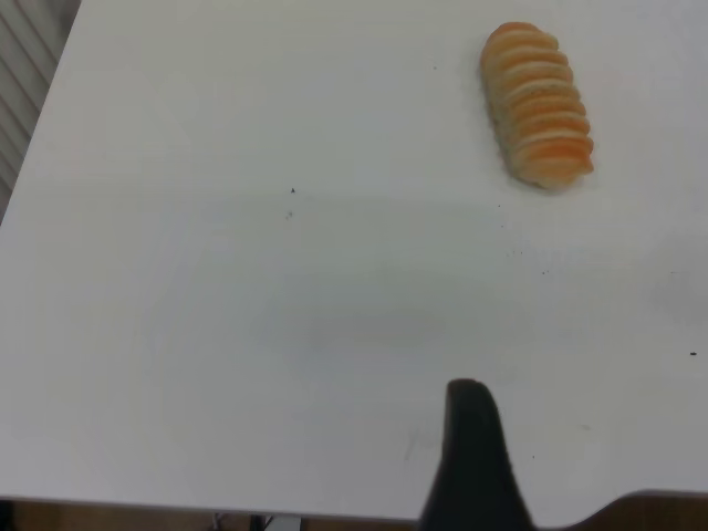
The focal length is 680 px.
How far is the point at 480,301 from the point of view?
46.2 centimetres

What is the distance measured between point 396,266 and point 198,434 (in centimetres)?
17.2

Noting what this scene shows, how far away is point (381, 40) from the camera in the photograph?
1.889 ft

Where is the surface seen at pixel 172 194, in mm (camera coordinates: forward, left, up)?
(503, 140, 59)

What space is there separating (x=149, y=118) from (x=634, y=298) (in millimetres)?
385

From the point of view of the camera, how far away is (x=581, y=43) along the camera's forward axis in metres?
0.575

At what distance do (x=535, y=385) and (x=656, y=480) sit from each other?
8.6 cm

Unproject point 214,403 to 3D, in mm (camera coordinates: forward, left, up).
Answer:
(427, 93, -82)

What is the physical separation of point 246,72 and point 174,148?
92mm

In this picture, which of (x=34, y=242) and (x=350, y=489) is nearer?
(x=350, y=489)

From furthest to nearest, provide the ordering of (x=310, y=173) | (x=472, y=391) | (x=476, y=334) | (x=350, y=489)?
1. (x=310, y=173)
2. (x=476, y=334)
3. (x=350, y=489)
4. (x=472, y=391)

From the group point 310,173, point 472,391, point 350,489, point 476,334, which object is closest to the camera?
point 472,391

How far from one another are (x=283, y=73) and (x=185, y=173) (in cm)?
12.1

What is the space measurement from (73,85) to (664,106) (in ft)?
1.551

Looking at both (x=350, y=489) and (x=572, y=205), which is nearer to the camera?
(x=350, y=489)

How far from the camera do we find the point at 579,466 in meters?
0.408

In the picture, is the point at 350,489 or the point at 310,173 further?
the point at 310,173

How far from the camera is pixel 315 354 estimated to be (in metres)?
0.443

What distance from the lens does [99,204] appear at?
0.499 meters

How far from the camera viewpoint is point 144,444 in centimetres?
41.5

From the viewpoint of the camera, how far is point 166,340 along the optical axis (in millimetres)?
448

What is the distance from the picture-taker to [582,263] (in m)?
0.477

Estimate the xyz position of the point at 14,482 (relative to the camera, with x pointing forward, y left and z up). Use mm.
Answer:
(403, 204, -124)
